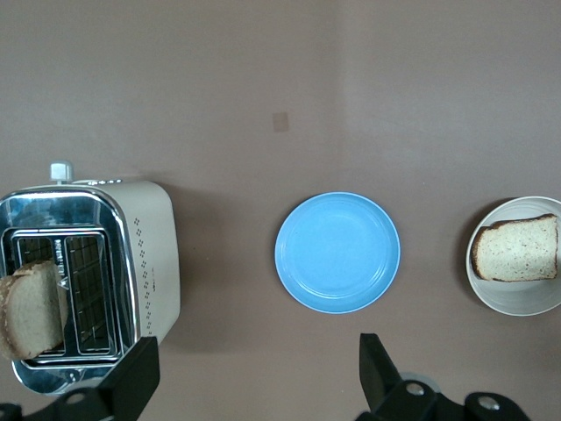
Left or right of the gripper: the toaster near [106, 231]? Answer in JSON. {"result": "left"}
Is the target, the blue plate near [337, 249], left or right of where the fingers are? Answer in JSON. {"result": "right"}
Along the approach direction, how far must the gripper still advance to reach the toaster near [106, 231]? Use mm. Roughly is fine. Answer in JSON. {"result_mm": 209}
